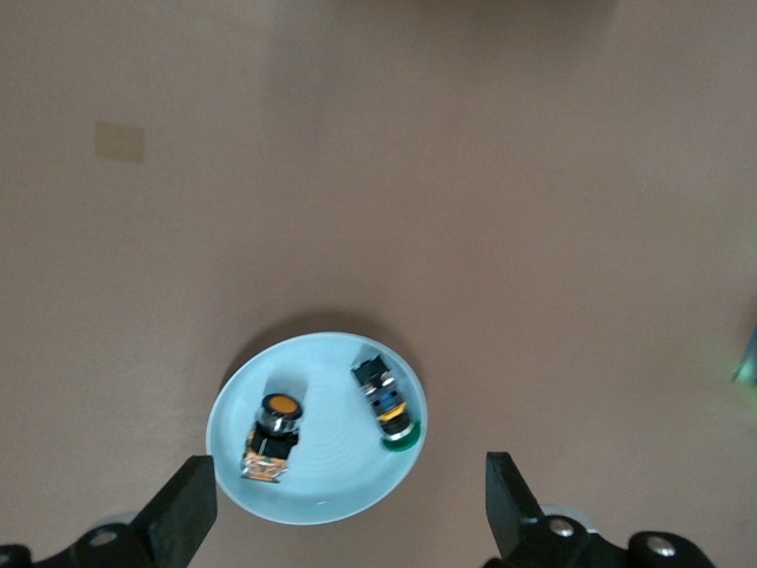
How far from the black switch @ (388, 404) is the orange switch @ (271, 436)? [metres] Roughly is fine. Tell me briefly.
About 0.10 m, straight-line.

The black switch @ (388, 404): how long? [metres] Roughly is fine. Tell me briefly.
Probably 0.08 m.

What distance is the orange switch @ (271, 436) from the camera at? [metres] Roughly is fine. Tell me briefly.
Maybe 0.37 m.

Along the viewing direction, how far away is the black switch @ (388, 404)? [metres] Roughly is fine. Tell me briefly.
Maybe 0.38 m.

